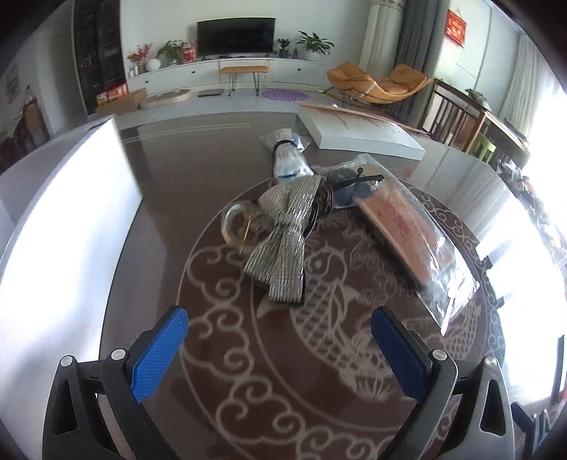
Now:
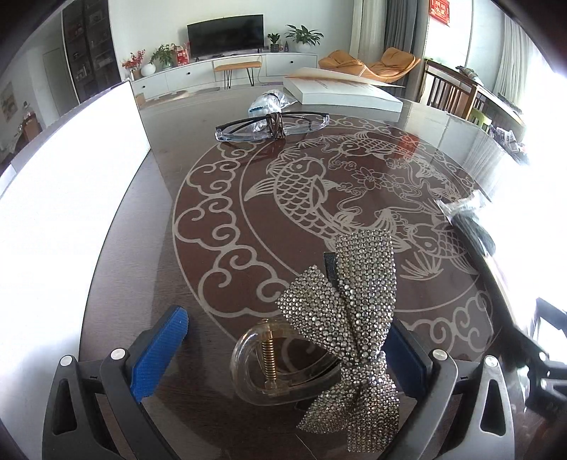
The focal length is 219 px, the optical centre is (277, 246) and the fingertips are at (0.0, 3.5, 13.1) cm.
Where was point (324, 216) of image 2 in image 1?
[341, 340]
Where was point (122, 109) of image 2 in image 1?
[109, 155]
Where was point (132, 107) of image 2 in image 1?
[118, 152]
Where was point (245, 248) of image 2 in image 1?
[260, 380]
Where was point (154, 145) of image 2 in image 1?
[147, 194]
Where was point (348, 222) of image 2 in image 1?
[364, 346]
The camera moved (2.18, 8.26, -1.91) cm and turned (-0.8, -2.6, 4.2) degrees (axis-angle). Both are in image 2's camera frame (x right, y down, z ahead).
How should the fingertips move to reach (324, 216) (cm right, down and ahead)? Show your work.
Same point in image 1: (341, 340)
Lens distortion: too large to triangulate
Depth by eye ≈ 15.7 cm
Right of the camera = (x - centre x) × depth / focal length = (324 - 277) × 15.7 / 219 = 3.4 cm
Down from the camera = (y - centre y) × depth / focal length = (216 - 246) × 15.7 / 219 = -2.2 cm
From the fingertips = (right, down, depth) - fingertips = (3.4, -2.2, 15.7) - (0.0, 3.5, 13.1) = (3.4, -5.7, 2.6) cm
Would the fingertips close on that exact spot? no
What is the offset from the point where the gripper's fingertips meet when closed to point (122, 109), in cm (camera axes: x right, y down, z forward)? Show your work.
Same point in image 1: (109, 155)
Lens distortion: too large to triangulate
Depth by eye ≈ 15.0 cm
Right of the camera ≈ -16.1 cm
Down from the camera ≈ -14.2 cm
From the fingertips = (right, down, depth) - fingertips = (-16.1, -14.2, 15.0) - (0.0, 3.5, 13.1) = (-16.1, -17.7, 1.9) cm
Would the fingertips close on that exact spot? no
